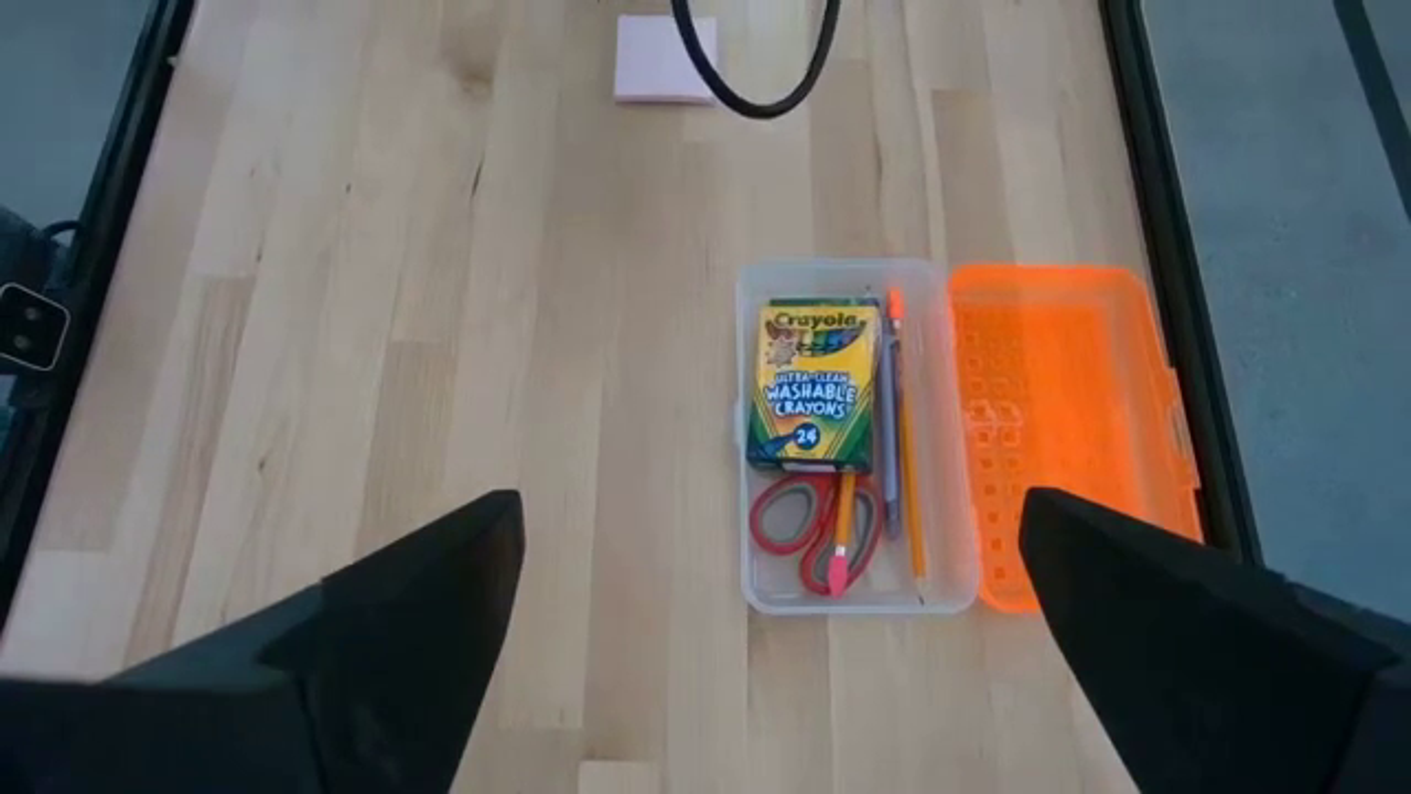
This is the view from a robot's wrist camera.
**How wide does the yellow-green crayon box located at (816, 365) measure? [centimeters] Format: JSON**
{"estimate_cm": 6.7}

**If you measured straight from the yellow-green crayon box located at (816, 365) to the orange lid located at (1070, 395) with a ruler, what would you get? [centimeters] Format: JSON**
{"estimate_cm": 18.2}

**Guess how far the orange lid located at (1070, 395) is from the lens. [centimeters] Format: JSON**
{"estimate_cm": 47.1}

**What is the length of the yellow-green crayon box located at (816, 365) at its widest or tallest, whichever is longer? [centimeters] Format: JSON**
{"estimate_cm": 10.6}

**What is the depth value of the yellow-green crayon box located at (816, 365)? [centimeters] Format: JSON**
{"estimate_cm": 42.6}

